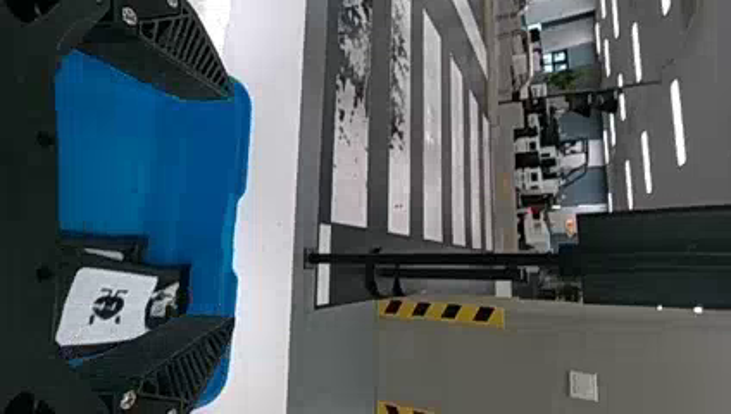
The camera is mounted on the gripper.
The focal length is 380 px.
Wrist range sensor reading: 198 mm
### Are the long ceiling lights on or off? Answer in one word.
On

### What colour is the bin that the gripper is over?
The bin is blue.

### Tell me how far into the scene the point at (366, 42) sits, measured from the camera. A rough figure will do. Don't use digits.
two hundred fifty-one centimetres

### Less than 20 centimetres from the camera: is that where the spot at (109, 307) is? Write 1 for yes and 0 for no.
0

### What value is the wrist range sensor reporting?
The wrist range sensor is reporting 198 mm.

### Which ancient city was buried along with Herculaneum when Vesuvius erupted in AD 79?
Pompeii was buried along with Herculaneum by that eruption.

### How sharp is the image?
Soft and slightly blurry

